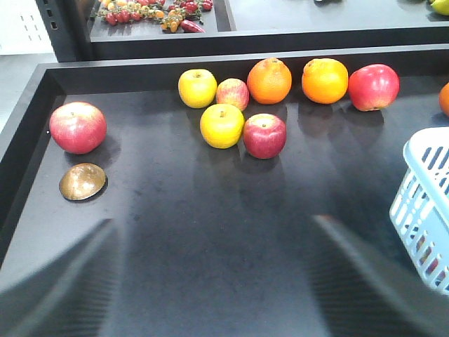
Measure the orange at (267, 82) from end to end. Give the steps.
Real size ≈ 9.0 cm
Opposite edges: (253, 97), (285, 65)
Size in the image = √((285 - 253)² + (97 - 65)²) = 45 px
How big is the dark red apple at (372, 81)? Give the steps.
Real size ≈ 8.6 cm
Opposite edges: (367, 66), (381, 108)
Size in the image = √((381 - 367)² + (108 - 66)²) = 44 px
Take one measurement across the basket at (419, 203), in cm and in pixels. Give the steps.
Real size ≈ 18.8 cm
Opposite edges: (419, 130), (419, 275)
Size in the image = 275 - 130 = 145 px
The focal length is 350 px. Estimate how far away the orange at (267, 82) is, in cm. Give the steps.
Depth = focal length × real size / size in the image = 350 × 9.0 / 45 = 70.0 cm
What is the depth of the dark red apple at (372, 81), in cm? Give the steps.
Depth = focal length × real size / size in the image = 350 × 8.6 / 44 = 68.4 cm
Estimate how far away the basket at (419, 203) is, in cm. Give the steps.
Depth = focal length × real size / size in the image = 350 × 18.8 / 145 = 45.4 cm
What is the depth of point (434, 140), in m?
0.467
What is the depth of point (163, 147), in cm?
65.2
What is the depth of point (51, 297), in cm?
7.4
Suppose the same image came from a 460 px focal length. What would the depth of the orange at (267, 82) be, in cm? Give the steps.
Depth = focal length × real size / size in the image = 460 × 9.0 / 45 = 92.0 cm
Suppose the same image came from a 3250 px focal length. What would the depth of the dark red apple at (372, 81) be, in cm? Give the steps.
Depth = focal length × real size / size in the image = 3250 × 8.6 / 44 = 635.2 cm
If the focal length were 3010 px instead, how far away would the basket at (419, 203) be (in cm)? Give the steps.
Depth = focal length × real size / size in the image = 3010 × 18.8 / 145 = 390.3 cm
